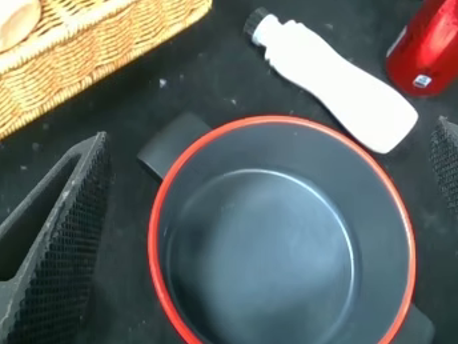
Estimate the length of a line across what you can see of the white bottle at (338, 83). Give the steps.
Physical size ≈ 14.9 cm
Edges: (255, 12), (402, 137)
Size in the image = √((402 − 255)² + (137 − 12)²) = 193 px
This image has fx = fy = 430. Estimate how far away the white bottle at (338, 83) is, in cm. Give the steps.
Distance = focal length × physical size / size in the image = 430 × 14.9 / 193 = 33.2 cm
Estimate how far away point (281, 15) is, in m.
0.38
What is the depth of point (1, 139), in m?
0.30
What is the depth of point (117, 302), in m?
0.27
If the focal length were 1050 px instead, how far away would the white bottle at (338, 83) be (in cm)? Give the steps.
Distance = focal length × physical size / size in the image = 1050 × 14.9 / 193 = 81.1 cm
